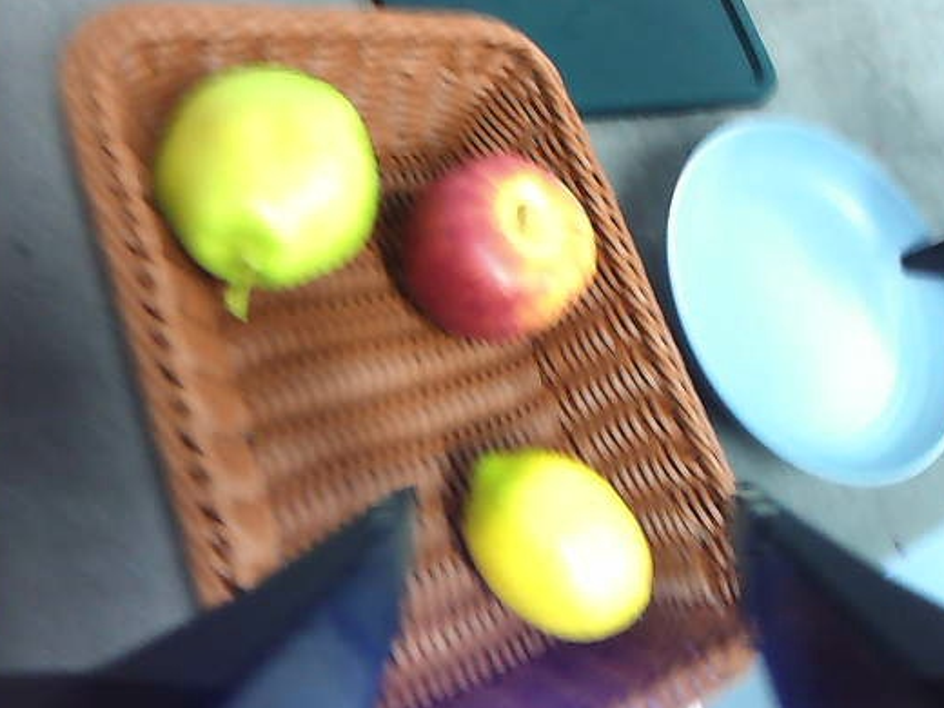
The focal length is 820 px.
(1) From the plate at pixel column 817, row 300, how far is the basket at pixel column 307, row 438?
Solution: roughly 32.0 cm
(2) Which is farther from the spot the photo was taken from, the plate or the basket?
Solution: the plate
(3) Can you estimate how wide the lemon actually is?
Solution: roughly 8.1 cm
